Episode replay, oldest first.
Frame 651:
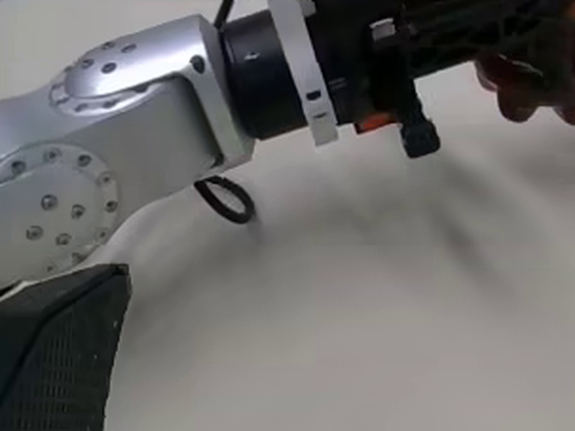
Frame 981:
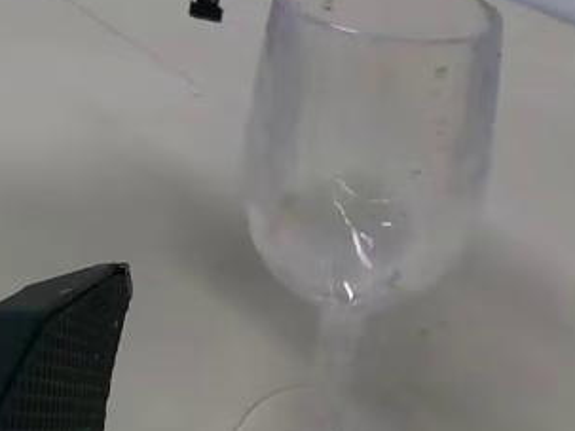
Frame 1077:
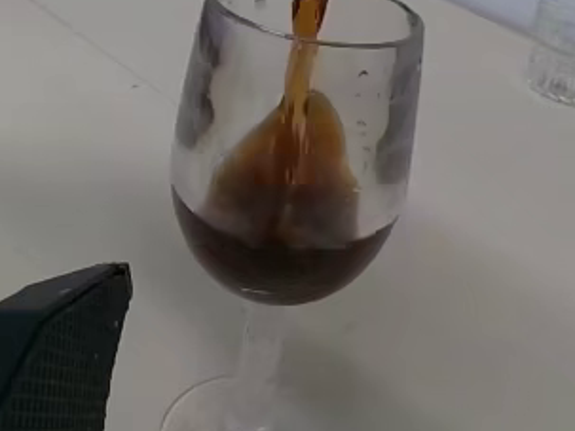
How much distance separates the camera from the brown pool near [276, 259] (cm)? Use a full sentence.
The camera sees the brown pool near [276, 259] at a depth of 21.1 cm.
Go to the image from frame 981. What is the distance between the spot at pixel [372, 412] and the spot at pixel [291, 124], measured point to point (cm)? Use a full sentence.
The spot at pixel [372, 412] and the spot at pixel [291, 124] are 15.2 cm apart.
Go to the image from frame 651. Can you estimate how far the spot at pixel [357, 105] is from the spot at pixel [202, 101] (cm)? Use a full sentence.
Measured in 3D, the distance from the spot at pixel [202, 101] to the spot at pixel [357, 105] is 5.9 cm.
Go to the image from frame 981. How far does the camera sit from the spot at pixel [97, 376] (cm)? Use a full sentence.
The distance between the lens and the spot at pixel [97, 376] is 9.0 cm.
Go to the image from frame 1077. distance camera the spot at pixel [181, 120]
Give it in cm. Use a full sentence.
From where the picture was taken, the spot at pixel [181, 120] is about 21.3 cm away.
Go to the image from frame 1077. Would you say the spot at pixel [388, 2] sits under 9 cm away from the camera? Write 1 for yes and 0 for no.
0
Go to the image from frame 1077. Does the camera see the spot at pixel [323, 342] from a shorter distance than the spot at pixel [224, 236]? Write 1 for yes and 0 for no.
0
